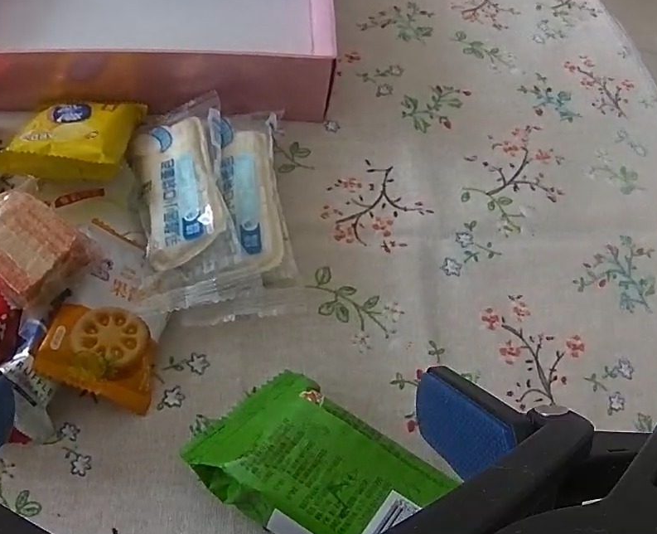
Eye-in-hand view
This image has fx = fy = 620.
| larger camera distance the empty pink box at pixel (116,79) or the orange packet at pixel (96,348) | The empty pink box. |
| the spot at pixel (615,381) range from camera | 10.7 inches. |
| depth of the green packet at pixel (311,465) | 7.8 inches. |
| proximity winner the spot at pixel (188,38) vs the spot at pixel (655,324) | The spot at pixel (655,324). |
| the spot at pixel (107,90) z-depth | 12.2 inches. |
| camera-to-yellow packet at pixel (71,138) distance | 10.3 inches. |
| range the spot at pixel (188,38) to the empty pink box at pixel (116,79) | 3.2 inches. |
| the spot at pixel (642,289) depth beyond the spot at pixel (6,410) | 7.5 inches. |
